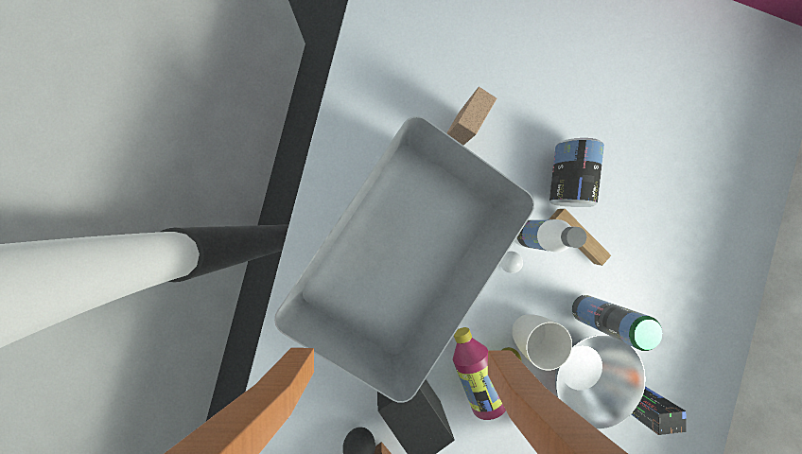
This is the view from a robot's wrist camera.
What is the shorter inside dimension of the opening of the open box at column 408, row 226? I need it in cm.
21.2
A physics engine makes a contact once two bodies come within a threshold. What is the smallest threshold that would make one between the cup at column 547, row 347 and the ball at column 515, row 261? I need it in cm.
8.4
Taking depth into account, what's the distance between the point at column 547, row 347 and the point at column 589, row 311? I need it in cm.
10.0
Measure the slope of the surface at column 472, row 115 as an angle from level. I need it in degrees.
0
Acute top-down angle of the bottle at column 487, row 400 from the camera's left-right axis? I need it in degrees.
68
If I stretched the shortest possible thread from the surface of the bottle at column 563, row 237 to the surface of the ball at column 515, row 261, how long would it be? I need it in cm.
1.8
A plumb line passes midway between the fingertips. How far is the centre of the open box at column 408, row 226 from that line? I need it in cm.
3.7
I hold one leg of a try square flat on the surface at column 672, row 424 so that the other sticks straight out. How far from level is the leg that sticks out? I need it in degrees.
90
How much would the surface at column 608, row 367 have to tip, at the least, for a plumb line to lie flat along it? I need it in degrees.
48
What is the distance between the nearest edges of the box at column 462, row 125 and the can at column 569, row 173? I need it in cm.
15.0
